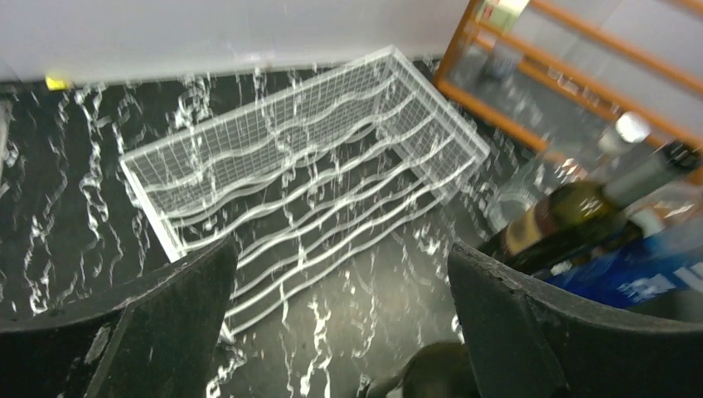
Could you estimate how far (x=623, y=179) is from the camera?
322 millimetres

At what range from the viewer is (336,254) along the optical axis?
0.508 metres

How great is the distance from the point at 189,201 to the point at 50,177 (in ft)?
0.644

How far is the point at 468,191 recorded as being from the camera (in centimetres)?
58.9

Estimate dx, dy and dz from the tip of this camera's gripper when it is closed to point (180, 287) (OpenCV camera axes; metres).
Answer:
(-0.044, 0.006, -0.049)

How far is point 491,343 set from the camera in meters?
0.105

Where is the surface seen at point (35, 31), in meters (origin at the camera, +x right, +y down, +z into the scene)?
(-0.449, -0.247, 0.514)

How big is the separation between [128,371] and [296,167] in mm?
496

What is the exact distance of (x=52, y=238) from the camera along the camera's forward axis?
1.522ft

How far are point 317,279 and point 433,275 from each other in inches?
6.52

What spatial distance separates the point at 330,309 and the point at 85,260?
0.322 m

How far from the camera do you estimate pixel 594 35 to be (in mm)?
562

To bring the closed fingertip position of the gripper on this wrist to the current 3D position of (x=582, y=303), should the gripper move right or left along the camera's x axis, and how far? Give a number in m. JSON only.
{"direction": "right", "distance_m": 0.056}

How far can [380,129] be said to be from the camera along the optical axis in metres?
0.621

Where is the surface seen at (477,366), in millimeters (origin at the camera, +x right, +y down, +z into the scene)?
(43, 53, 116)

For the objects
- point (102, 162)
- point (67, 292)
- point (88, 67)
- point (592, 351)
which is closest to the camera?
point (592, 351)

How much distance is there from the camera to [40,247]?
1.497 feet

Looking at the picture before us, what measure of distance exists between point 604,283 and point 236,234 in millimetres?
457

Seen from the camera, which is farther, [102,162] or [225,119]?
[102,162]

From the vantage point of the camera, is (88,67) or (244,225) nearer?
(244,225)

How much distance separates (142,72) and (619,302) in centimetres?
75.4

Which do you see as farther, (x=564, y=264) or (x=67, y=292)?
(x=564, y=264)

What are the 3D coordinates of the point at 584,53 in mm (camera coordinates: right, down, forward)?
(382, -238, 566)

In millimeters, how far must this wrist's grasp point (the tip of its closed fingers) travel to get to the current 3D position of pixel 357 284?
357

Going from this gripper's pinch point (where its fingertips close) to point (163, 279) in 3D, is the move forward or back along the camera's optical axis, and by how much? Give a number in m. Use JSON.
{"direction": "back", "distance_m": 0.053}

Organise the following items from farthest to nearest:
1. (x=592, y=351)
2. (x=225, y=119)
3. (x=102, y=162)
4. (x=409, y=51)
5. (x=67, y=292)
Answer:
(x=409, y=51) → (x=102, y=162) → (x=67, y=292) → (x=225, y=119) → (x=592, y=351)

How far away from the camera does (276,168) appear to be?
0.558m
